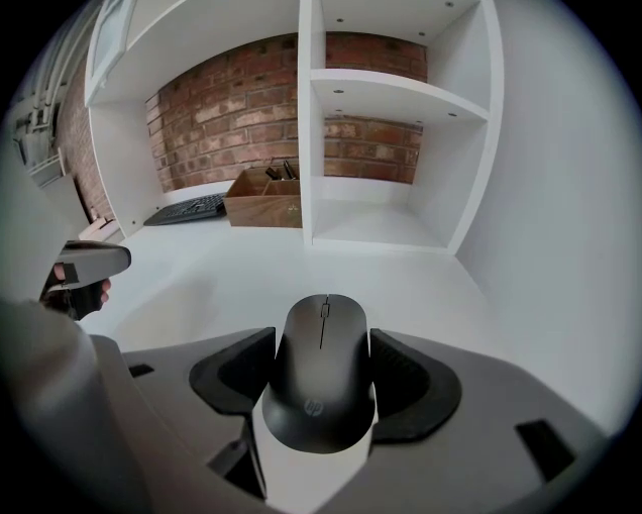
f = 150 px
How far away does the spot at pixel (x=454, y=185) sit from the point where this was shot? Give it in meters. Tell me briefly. Approximately 0.210 meters.
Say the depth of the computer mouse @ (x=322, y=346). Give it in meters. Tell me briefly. The camera is 0.083 meters from the computer mouse @ (x=322, y=346).
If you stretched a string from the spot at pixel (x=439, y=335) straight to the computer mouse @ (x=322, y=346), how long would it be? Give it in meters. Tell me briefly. Roughly 0.149 meters in a straight line.
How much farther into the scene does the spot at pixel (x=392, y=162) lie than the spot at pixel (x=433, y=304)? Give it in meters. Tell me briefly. The gap is 0.244 meters.
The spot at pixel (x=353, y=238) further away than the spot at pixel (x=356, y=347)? yep
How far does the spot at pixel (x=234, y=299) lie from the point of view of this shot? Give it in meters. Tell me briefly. I'd say 0.179 meters.
